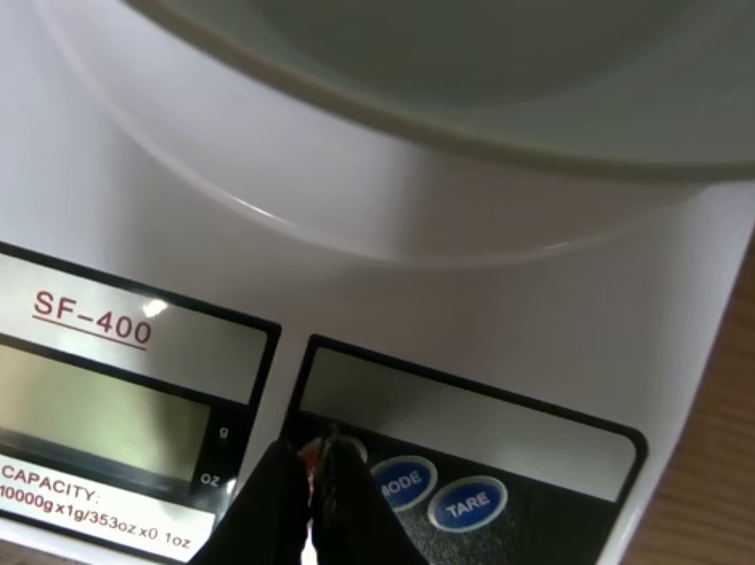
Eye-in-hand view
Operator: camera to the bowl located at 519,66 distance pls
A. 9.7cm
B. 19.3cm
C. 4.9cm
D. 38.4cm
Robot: A. 9.7cm
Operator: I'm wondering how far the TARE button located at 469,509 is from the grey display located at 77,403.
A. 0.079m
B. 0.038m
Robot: A. 0.079m
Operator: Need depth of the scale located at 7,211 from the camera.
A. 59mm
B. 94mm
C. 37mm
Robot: B. 94mm
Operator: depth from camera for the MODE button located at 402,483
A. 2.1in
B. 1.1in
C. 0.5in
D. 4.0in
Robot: D. 4.0in
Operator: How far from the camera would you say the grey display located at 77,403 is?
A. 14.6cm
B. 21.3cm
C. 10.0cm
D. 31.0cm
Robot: C. 10.0cm
